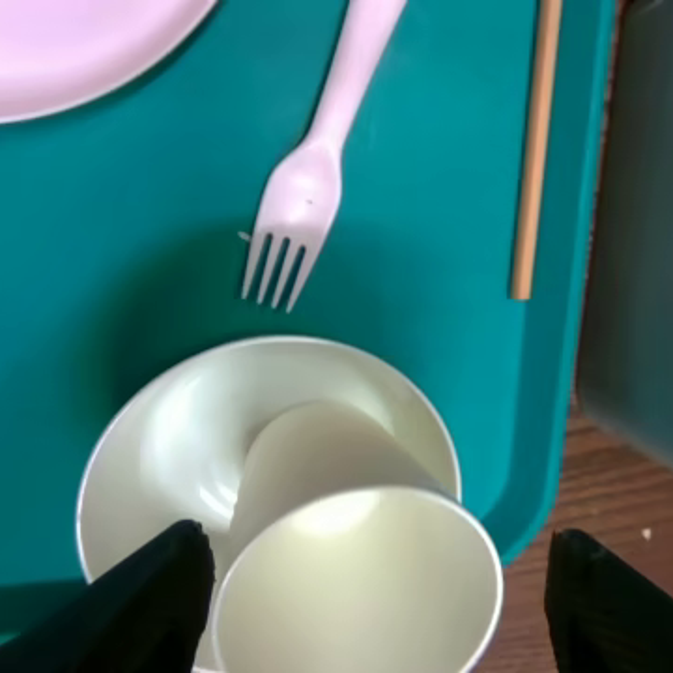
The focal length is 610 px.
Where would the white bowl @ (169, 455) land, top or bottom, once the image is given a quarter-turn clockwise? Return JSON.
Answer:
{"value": "top"}
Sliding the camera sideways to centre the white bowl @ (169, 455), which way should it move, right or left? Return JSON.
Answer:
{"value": "left"}
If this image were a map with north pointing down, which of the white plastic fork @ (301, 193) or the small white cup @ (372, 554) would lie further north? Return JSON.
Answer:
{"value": "the small white cup"}
